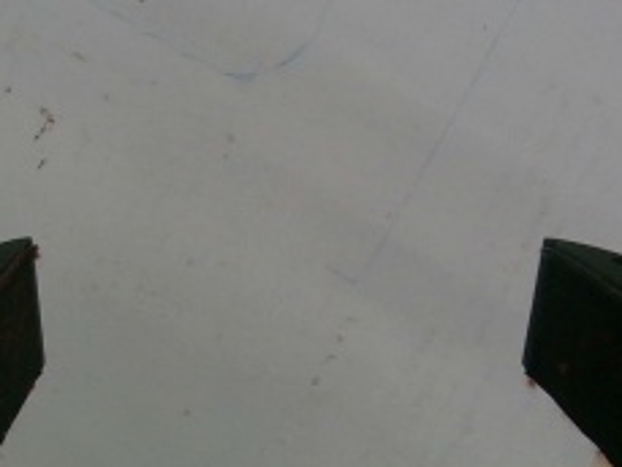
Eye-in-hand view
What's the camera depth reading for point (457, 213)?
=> About 28.6 cm.
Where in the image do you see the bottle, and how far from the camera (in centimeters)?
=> Not found.
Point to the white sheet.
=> (264, 112)
